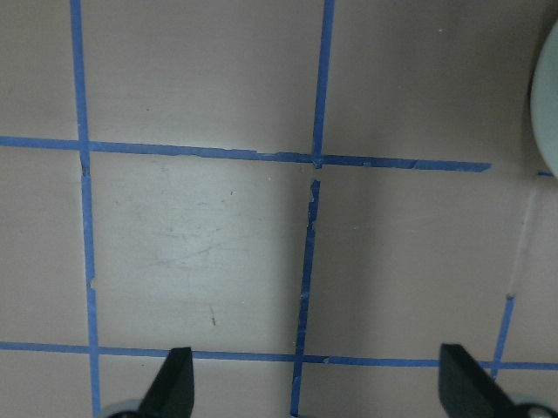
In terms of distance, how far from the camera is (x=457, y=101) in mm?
408

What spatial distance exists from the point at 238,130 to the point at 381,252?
20.4cm

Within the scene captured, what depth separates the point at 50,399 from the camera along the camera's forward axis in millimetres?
489

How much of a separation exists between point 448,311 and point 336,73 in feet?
0.972

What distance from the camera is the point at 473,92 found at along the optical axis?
406mm

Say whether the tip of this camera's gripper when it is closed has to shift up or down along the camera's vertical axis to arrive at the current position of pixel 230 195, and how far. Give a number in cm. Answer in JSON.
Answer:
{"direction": "up", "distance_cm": 7.4}

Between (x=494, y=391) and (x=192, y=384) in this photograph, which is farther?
(x=192, y=384)

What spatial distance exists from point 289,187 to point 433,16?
0.217 m

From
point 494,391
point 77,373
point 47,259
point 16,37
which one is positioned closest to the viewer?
point 494,391

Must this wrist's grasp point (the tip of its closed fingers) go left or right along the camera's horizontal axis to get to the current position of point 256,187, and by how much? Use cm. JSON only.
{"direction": "left", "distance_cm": 3.9}

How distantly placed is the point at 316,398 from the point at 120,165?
355 millimetres

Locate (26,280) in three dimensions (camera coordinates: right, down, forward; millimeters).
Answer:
(-284, 78, 449)

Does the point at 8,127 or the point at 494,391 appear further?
the point at 8,127

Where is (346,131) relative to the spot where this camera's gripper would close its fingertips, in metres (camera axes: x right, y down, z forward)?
(0.054, -0.138, 0.254)

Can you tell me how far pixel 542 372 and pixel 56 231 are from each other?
23.30 inches

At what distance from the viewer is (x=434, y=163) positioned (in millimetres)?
423

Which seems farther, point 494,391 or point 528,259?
point 528,259

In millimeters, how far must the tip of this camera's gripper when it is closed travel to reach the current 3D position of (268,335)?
325

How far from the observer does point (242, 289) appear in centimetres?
45.6

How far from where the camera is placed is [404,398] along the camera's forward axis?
0.498m

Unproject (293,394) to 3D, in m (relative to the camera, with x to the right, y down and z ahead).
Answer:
(0.015, 0.224, 0.493)

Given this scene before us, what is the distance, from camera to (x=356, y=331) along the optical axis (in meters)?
0.473

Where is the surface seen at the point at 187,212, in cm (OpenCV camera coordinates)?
(-10.1, 0.2, 43.3)

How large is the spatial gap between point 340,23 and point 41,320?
45.8 cm

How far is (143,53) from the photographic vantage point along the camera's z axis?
39.1 centimetres

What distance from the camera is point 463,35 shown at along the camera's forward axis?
392 millimetres

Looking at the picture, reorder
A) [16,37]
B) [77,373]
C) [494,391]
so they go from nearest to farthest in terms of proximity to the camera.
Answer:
[494,391], [16,37], [77,373]
